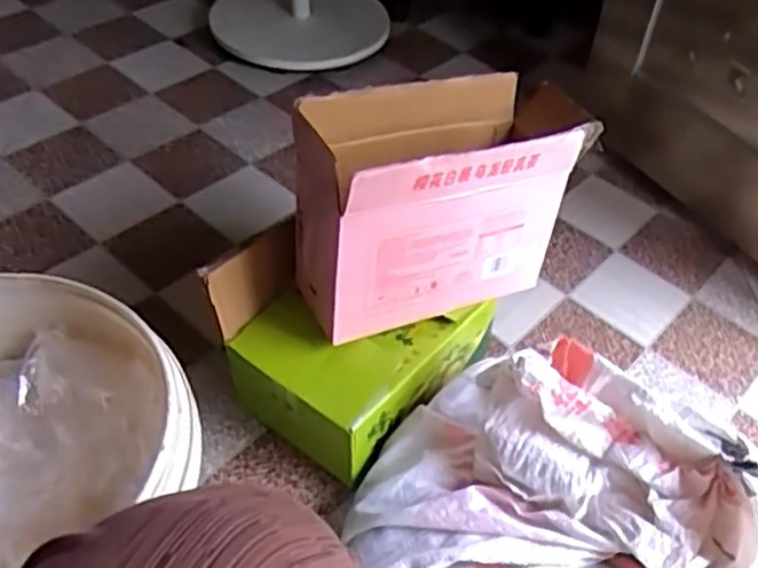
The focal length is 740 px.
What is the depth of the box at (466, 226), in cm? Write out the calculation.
Opposite edges: (292, 130), (602, 130)
True size ≈ 35.9 cm
Size in pixels = 602 - 292 = 310 px
Depth = focal length * true size / size in pixels = 740 * 35.9 / 310 = 85.7 cm
